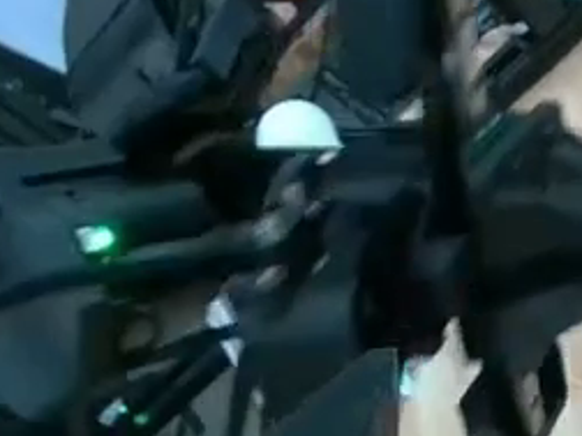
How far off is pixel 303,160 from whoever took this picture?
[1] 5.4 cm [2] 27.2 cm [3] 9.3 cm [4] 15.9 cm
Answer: 2
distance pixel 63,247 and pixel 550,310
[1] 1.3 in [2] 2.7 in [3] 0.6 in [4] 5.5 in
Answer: 4
